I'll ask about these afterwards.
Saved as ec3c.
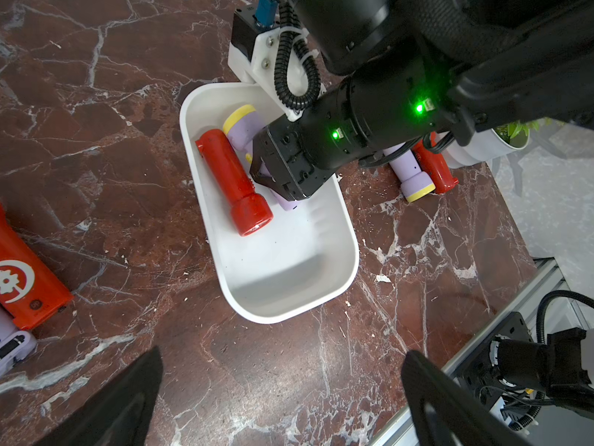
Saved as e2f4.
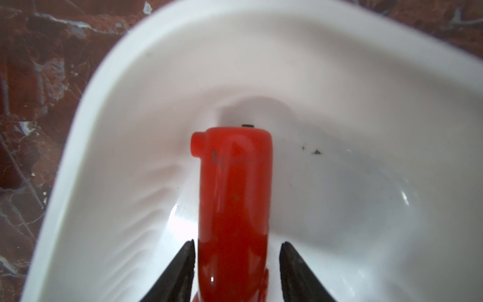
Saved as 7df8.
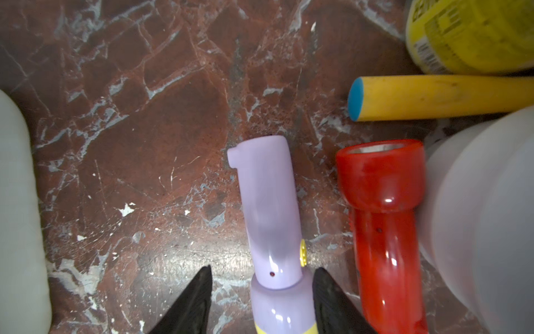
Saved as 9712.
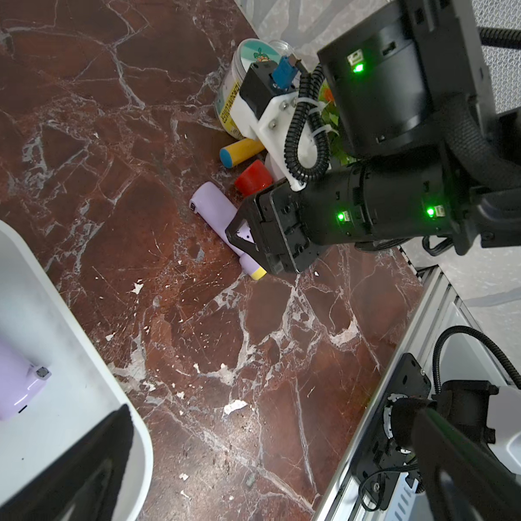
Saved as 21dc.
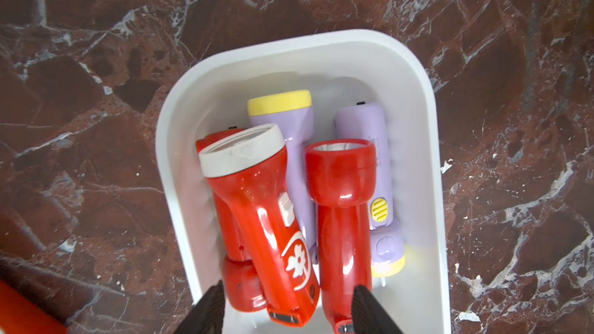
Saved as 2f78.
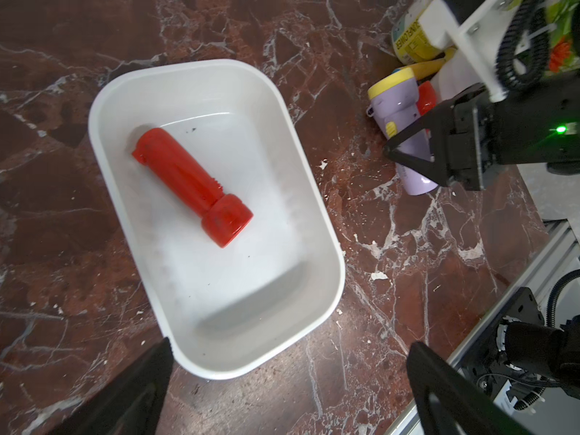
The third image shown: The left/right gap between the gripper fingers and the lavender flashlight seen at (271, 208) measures 0.006 meters to the right.
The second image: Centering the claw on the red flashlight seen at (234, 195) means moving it 0.001 meters to the left and 0.040 meters up.
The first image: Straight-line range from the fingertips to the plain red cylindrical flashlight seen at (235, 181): 0.217 meters.
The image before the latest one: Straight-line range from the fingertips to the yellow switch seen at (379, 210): 0.108 meters.
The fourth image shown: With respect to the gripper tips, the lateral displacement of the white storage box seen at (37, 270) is 0.168 meters to the left.
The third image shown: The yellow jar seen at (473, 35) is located 0.155 meters from the end effector's fingertips.
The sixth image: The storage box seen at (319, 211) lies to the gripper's right.
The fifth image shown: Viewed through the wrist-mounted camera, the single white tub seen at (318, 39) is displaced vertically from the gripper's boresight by 0.083 meters up.
